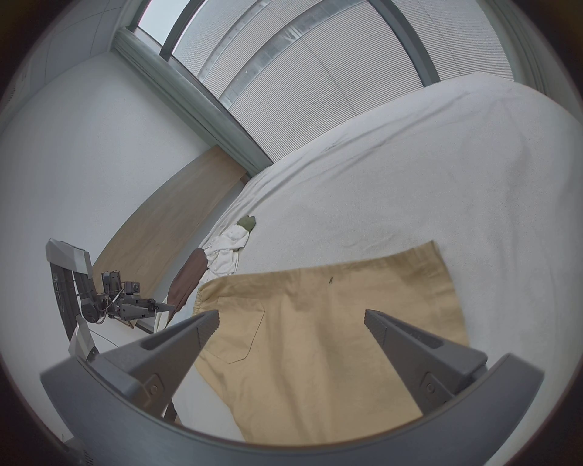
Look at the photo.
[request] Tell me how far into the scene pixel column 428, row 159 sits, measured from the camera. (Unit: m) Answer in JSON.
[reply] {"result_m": 0.216}
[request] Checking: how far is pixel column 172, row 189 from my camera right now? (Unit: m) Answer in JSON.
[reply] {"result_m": 0.920}
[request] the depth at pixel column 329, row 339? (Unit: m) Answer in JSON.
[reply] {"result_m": 0.157}
